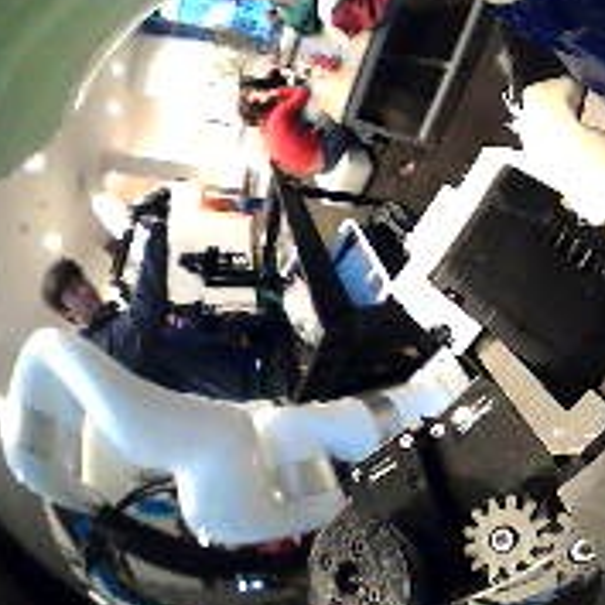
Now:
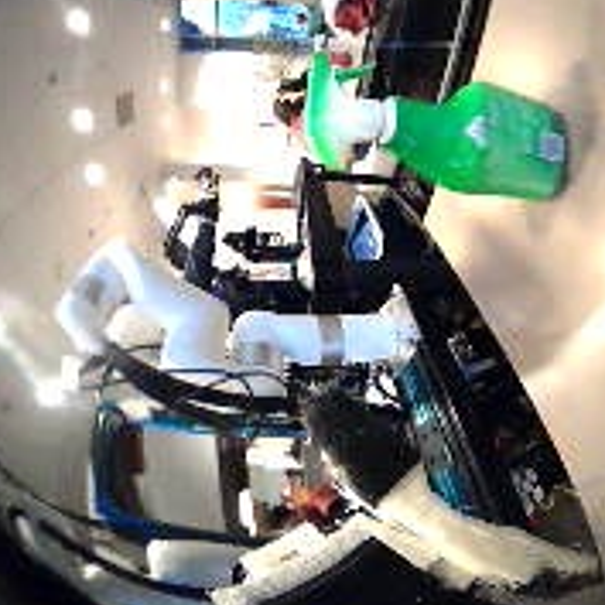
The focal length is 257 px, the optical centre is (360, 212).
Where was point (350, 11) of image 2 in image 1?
[351, 10]
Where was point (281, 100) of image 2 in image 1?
[249, 99]
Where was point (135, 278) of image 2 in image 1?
[100, 404]
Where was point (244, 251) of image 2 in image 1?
[202, 273]
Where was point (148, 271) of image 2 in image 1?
[121, 392]
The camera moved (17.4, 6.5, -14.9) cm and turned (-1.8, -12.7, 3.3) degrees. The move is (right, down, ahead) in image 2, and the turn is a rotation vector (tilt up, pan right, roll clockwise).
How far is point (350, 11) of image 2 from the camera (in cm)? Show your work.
Same point in image 1: (351, 10)
Lens distortion: too large to triangulate
Estimated depth: about 110.4 cm
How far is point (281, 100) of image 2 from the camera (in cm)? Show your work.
Same point in image 1: (249, 99)
Lens distortion: too large to triangulate
Estimated depth: about 169.8 cm
